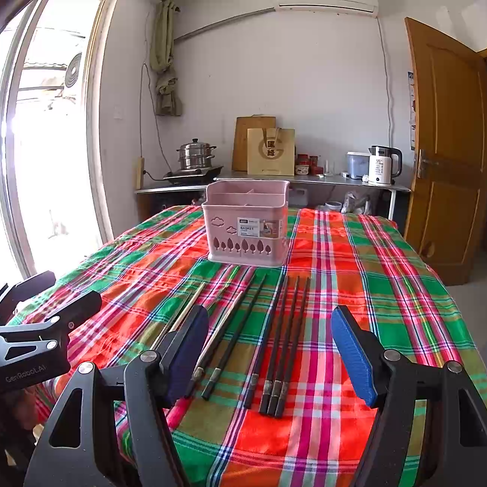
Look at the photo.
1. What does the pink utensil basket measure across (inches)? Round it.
6 in
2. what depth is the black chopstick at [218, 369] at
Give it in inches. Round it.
8 in
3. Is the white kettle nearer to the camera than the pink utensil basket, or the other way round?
The pink utensil basket
